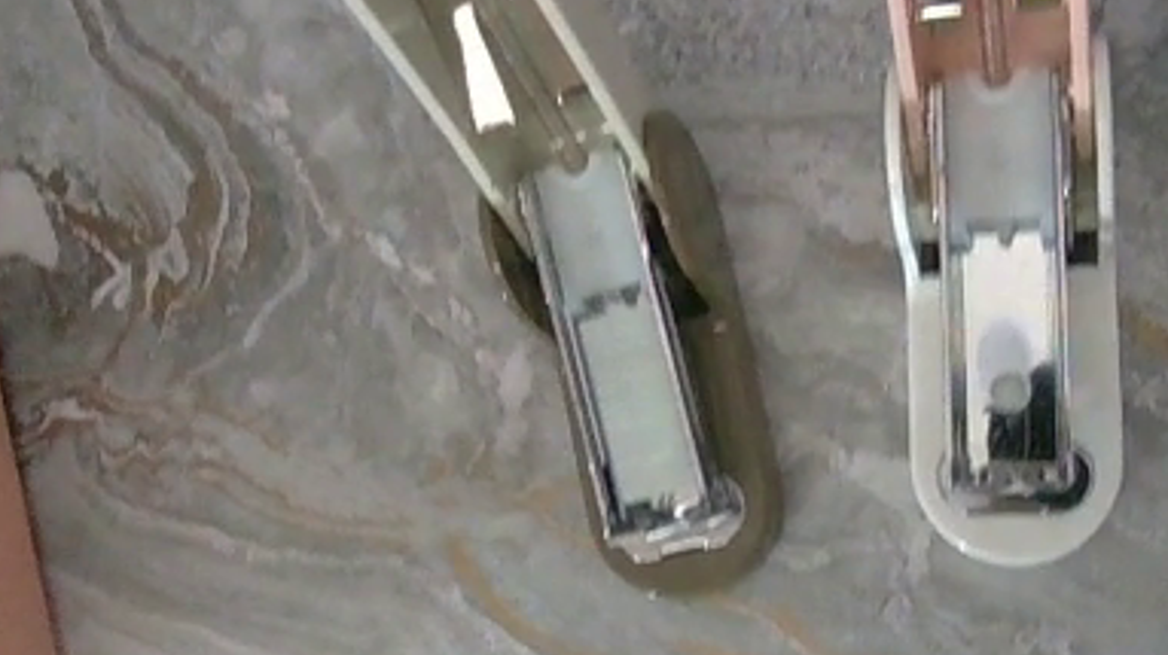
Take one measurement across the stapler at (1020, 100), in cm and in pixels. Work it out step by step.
Real span ≈ 2.6 cm
Edge pixels: (884, 111), (1109, 93)
Span in pixels = √((1109 - 884)² + (111 - 93)²) = 226 px
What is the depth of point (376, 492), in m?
0.19
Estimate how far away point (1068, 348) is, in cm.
14.4
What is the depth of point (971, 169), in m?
0.15
